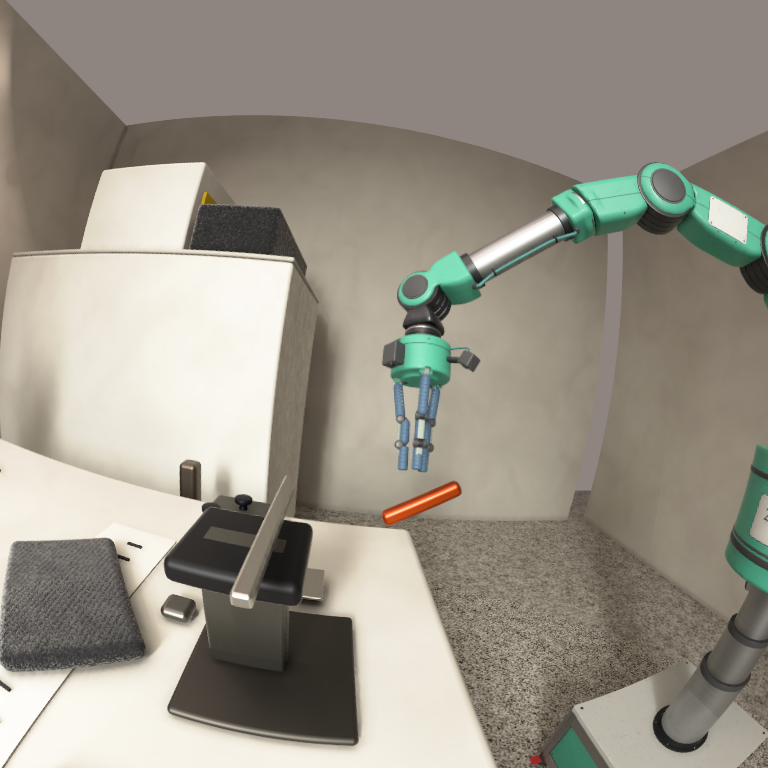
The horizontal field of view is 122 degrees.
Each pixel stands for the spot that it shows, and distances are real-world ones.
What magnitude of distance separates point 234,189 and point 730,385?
143.46 inches

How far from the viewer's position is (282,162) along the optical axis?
7.524 feet

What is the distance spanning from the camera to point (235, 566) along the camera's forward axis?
0.950 ft

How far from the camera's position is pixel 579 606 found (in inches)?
59.57

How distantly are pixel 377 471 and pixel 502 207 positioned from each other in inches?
87.90

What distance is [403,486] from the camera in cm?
258.9

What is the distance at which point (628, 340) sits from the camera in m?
2.54

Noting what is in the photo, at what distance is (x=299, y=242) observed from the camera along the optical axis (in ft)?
7.76

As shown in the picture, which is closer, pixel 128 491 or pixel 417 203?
pixel 128 491

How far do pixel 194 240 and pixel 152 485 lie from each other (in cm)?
97.4

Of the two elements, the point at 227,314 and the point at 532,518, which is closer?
the point at 227,314

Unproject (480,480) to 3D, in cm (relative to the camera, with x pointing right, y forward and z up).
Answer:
(74.3, 264.7, -74.3)

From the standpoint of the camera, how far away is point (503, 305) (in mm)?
2548

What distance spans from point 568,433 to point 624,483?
2.117 ft

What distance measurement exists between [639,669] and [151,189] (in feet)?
9.89

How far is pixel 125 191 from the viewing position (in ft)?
3.82

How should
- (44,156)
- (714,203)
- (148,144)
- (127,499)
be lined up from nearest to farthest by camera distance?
(714,203) → (127,499) → (44,156) → (148,144)

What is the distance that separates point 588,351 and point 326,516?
7.989 feet

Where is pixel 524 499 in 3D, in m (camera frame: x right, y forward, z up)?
(1.151, 2.705, -0.946)

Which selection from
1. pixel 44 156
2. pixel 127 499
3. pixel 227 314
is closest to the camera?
pixel 127 499

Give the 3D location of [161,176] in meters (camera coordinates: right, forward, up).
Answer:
(-0.966, 1.179, 0.901)

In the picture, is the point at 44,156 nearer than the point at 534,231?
No

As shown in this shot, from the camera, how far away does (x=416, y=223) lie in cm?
243.5
